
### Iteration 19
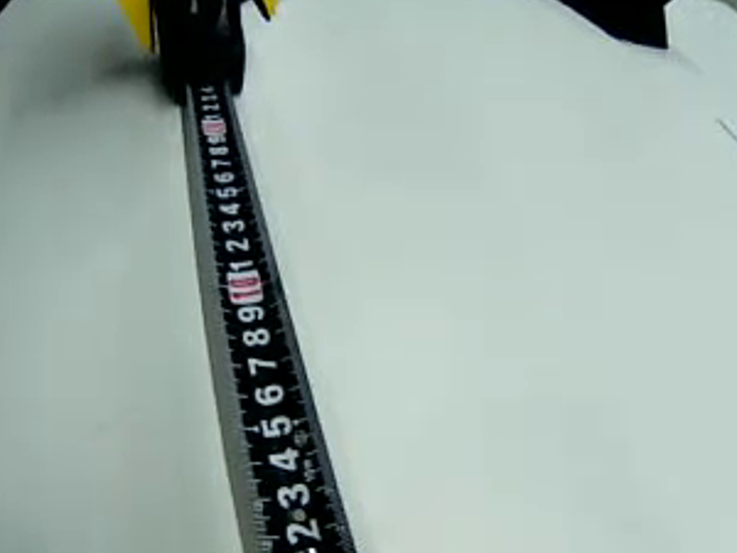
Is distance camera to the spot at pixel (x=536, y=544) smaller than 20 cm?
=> Yes
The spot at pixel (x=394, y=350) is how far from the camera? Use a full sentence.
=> Measured from the camera, the spot at pixel (x=394, y=350) is 16.9 cm away.
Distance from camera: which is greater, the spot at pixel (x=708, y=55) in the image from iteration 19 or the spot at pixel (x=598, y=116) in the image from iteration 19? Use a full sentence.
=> Of the spot at pixel (x=708, y=55) in the image from iteration 19 and the spot at pixel (x=598, y=116) in the image from iteration 19, the one sitting further away is the spot at pixel (x=708, y=55) in the image from iteration 19.

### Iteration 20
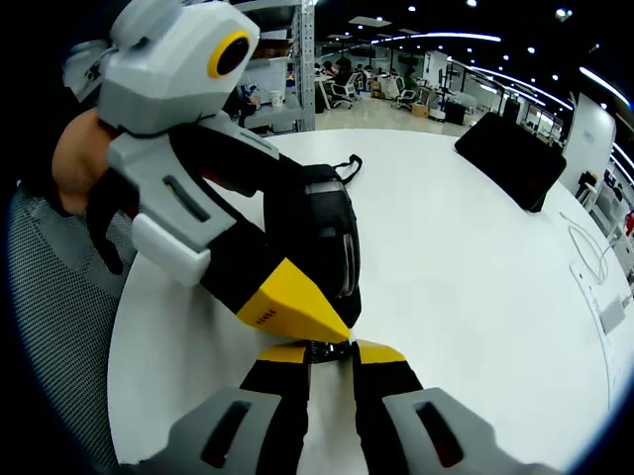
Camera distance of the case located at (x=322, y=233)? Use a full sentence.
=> The case located at (x=322, y=233) has a depth from the camera of 8.4 cm.

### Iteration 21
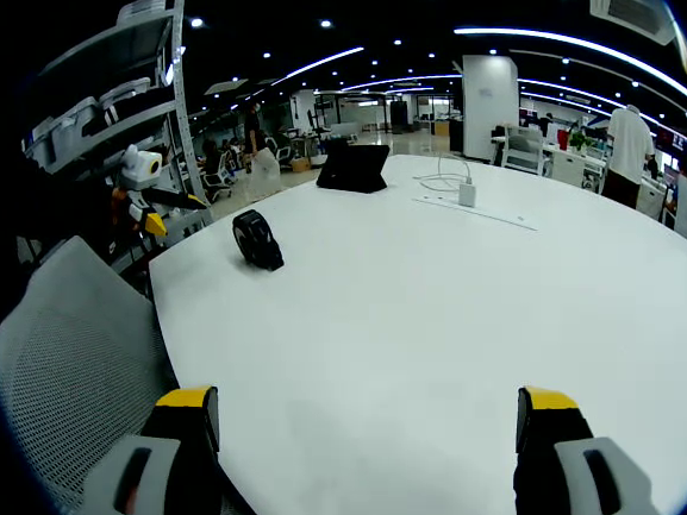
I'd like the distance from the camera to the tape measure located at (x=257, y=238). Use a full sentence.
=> Judging by eye, the tape measure located at (x=257, y=238) is 37.9 cm from the camera.
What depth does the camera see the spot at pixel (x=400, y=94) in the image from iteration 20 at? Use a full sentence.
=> Measured from the camera, the spot at pixel (x=400, y=94) in the image from iteration 20 is 374.9 cm away.
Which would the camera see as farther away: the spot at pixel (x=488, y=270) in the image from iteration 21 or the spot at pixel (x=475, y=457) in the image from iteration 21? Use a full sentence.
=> Depth comparison of the spot at pixel (x=488, y=270) in the image from iteration 21 and the spot at pixel (x=475, y=457) in the image from iteration 21: the farther is the spot at pixel (x=488, y=270) in the image from iteration 21.
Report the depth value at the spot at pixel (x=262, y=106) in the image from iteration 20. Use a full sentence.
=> The camera is separated from the spot at pixel (x=262, y=106) in the image from iteration 20 by 88.5 cm.
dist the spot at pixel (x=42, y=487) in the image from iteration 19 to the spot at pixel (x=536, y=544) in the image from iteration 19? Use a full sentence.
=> The distance from the spot at pixel (x=42, y=487) in the image from iteration 19 to the spot at pixel (x=536, y=544) in the image from iteration 19 is 14.8 cm.
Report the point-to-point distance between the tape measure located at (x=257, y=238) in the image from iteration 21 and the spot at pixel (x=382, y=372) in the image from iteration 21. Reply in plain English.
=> Straight-line distance, the tape measure located at (x=257, y=238) in the image from iteration 21 to the spot at pixel (x=382, y=372) in the image from iteration 21: 27.4 cm.
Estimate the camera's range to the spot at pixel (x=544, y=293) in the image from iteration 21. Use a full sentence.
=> The spot at pixel (x=544, y=293) in the image from iteration 21 is at a depth of 25.3 cm.
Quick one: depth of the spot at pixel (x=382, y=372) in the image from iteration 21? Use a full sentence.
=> The estimated depth of the spot at pixel (x=382, y=372) in the image from iteration 21 from the camera is 21.2 cm.
